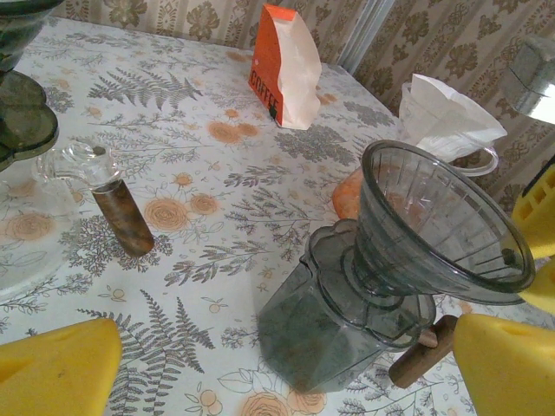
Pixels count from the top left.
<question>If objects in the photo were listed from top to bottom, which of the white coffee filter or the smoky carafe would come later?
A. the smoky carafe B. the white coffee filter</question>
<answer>A</answer>
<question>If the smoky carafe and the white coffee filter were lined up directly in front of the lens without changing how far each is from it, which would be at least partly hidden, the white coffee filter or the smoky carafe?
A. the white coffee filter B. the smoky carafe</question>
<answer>A</answer>
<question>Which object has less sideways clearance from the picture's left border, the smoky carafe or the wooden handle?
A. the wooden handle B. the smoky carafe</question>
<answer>A</answer>
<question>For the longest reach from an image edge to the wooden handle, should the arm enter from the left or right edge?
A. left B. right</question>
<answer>B</answer>
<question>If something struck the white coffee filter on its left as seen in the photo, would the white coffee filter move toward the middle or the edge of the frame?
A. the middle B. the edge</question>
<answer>B</answer>
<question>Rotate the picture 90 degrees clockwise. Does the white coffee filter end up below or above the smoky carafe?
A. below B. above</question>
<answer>A</answer>
